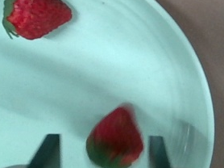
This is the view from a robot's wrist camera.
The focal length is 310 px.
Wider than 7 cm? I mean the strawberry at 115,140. no
